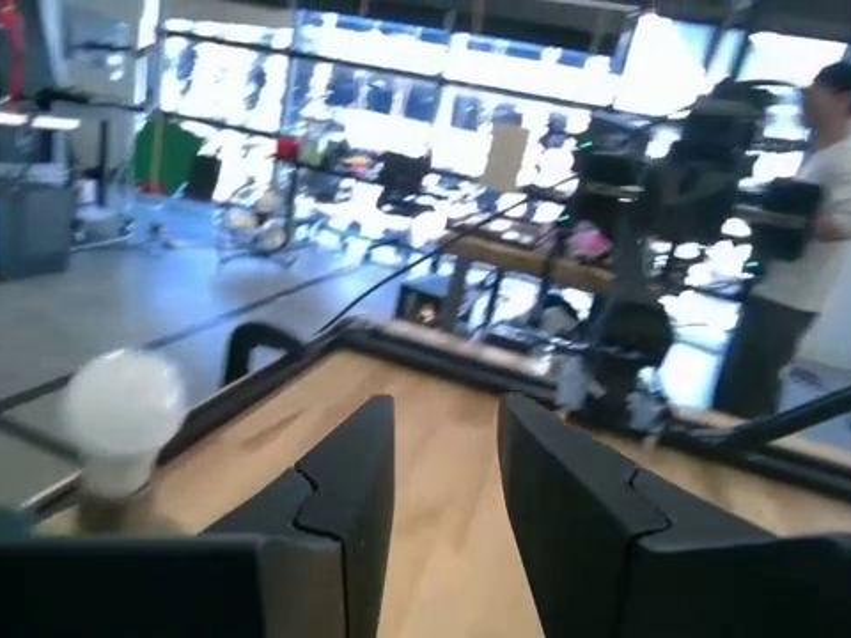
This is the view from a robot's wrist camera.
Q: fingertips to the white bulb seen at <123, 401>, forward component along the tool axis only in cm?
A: 15.9 cm
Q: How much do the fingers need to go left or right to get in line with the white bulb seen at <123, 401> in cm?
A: 14.8 cm left
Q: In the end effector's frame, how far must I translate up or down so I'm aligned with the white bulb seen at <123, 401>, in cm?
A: 7.8 cm down
